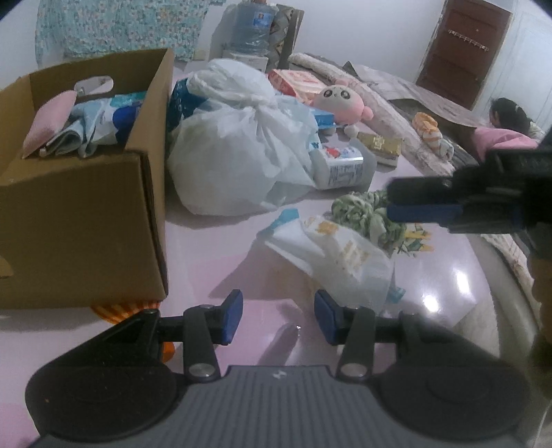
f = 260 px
Operator: Which sits closer to the camera, point (157, 227) or point (173, 189), in this frame?
Robot: point (157, 227)
Operator: For point (344, 378) and point (289, 21), whose distance to the camera is larger?
Robot: point (289, 21)
Operator: At what distance from the camera does point (64, 186) appear in mm?
Robot: 81
Operator: Estimate the distance from the camera to point (348, 56). Report lengths in mm.
Robot: 1835
Operator: distance from camera to point (92, 317) in mm?
Robot: 146
